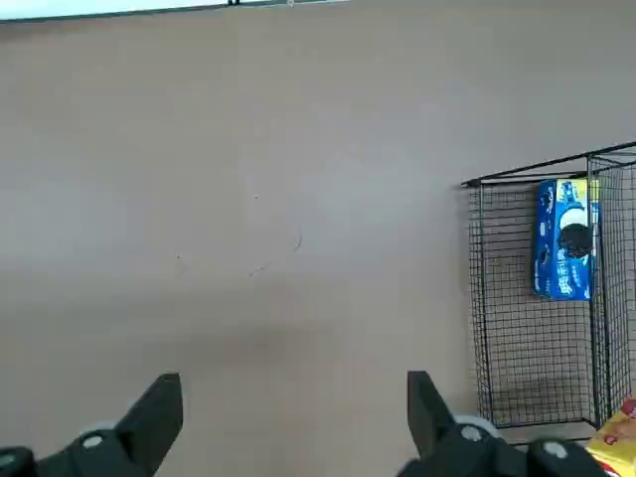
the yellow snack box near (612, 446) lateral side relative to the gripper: right
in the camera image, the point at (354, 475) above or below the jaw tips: below
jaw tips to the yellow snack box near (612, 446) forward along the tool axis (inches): 7.6
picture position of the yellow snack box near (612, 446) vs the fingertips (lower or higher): lower
